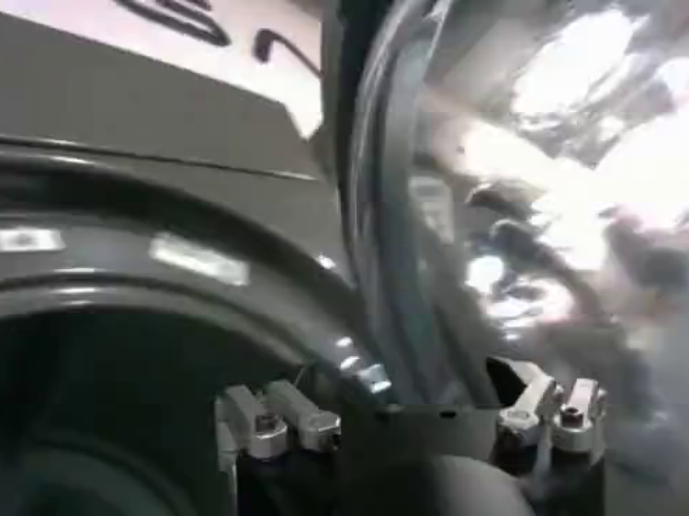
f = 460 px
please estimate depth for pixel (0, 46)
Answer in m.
0.353
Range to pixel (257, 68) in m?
2.343
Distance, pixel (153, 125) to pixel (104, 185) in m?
0.080
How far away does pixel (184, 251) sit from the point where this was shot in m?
0.388
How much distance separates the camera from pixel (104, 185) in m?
0.350
